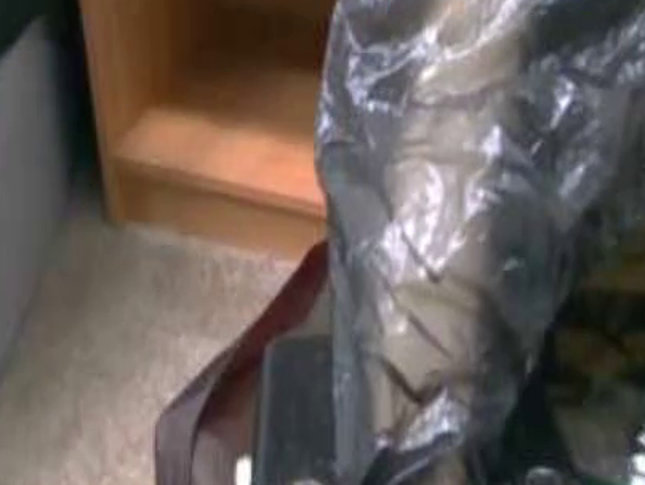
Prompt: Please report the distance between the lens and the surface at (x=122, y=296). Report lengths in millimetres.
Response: Looks like 735 mm.

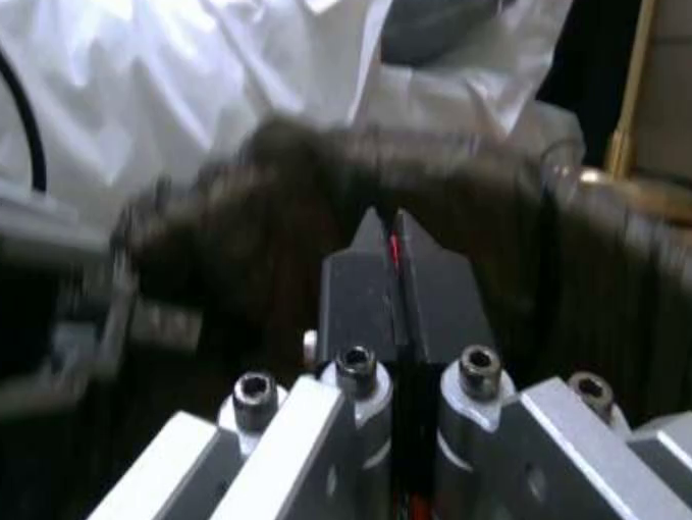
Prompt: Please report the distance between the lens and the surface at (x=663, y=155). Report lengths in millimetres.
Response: Looks like 712 mm.

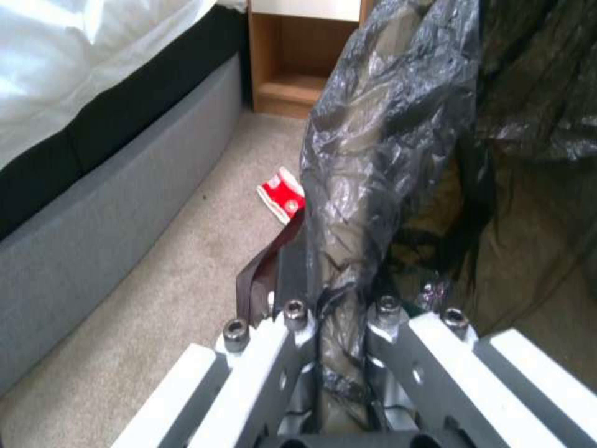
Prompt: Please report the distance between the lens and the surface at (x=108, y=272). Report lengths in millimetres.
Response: Looks like 578 mm.

